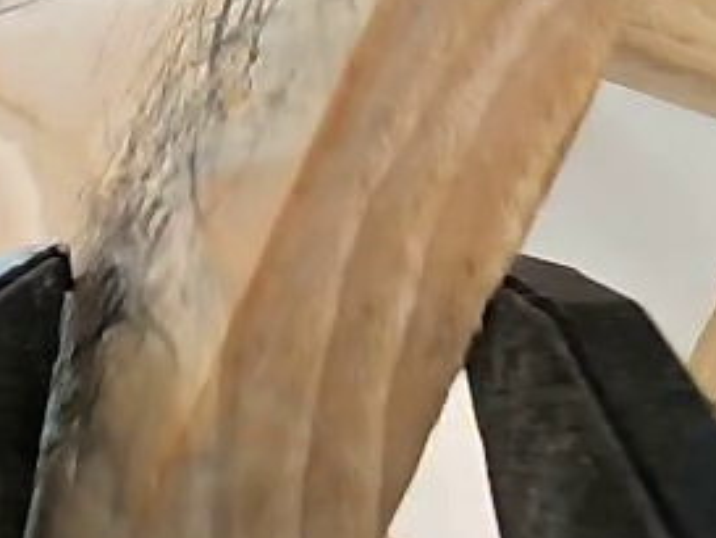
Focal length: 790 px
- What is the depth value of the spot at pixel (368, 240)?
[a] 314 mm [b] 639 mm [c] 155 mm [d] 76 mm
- [d] 76 mm
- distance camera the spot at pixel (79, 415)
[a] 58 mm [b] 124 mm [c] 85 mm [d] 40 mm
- [c] 85 mm
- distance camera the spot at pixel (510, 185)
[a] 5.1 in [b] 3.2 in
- [b] 3.2 in
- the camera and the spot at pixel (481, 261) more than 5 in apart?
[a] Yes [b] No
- [b] No
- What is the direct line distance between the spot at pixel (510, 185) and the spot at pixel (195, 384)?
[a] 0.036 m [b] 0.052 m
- [a] 0.036 m
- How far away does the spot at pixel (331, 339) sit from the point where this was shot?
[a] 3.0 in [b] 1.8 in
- [a] 3.0 in
